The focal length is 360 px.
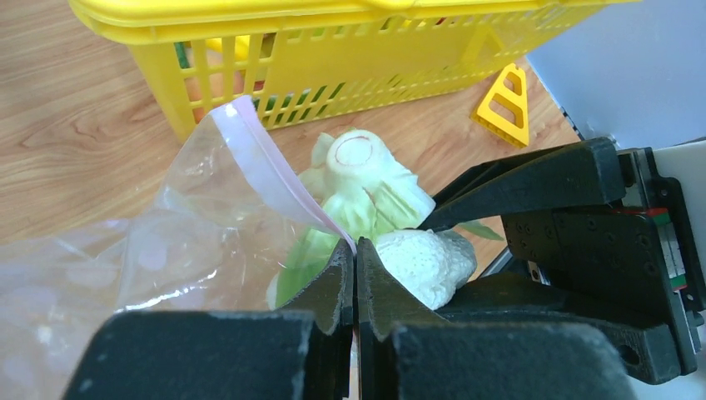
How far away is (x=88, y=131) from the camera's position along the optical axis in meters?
0.327

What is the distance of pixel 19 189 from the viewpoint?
0.298m

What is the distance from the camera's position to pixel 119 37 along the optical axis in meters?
0.142

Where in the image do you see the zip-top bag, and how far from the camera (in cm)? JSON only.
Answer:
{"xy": [191, 237], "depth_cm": 31.9}

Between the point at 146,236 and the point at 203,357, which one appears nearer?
the point at 203,357

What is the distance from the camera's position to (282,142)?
0.396 metres

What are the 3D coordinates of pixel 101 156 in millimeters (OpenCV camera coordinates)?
(-237, -43, 326)

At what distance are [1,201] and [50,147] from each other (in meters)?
0.056

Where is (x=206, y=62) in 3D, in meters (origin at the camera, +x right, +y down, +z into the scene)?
(-0.086, -0.079, 0.201)

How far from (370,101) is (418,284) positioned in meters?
0.282

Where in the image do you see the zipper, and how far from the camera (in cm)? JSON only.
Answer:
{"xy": [266, 162], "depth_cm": 16.1}

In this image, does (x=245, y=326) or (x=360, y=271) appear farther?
(x=360, y=271)

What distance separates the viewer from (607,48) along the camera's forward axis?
566 mm

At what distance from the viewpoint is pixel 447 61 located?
1.133ft

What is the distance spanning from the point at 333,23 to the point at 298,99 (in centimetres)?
13.2

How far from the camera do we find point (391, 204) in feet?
0.592

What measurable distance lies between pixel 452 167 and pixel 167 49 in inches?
14.69

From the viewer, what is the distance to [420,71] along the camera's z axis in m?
0.351

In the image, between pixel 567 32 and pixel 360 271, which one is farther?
pixel 567 32
